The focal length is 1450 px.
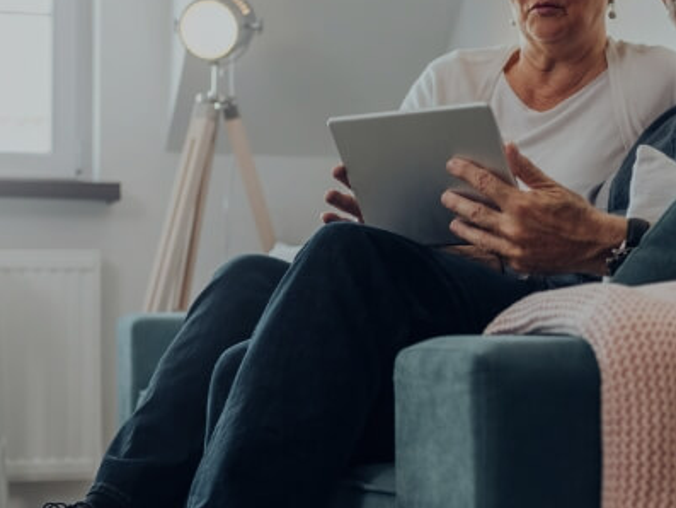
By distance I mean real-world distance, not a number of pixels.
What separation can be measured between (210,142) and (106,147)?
0.54 m

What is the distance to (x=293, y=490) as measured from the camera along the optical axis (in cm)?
140

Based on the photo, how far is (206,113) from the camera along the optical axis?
3.51m

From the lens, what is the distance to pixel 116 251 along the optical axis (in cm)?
394

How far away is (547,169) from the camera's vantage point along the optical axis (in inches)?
89.8

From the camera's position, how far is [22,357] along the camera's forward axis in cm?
382

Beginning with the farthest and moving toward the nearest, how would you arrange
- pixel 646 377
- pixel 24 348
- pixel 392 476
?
pixel 24 348 → pixel 392 476 → pixel 646 377

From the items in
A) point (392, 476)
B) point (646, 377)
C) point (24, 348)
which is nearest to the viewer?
point (646, 377)

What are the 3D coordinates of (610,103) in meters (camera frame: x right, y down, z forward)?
(0.43, -0.24, 2.29)

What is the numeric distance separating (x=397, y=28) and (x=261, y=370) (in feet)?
8.09

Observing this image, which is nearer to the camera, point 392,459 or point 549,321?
point 549,321

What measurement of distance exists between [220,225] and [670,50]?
1.81 m

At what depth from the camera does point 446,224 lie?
180cm

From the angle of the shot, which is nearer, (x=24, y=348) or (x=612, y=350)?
(x=612, y=350)

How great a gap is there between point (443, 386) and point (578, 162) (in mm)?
1153

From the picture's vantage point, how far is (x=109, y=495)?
5.60 feet

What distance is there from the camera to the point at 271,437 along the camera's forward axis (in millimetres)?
1411

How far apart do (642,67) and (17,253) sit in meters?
2.00

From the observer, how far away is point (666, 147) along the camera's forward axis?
2.10m

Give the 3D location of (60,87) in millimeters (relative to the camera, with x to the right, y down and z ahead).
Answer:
(-751, -449, 4020)

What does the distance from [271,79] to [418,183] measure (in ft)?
6.92

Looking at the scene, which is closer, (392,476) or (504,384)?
(504,384)

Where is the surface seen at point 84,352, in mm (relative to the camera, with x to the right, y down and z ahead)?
(-657, 255, 3814)
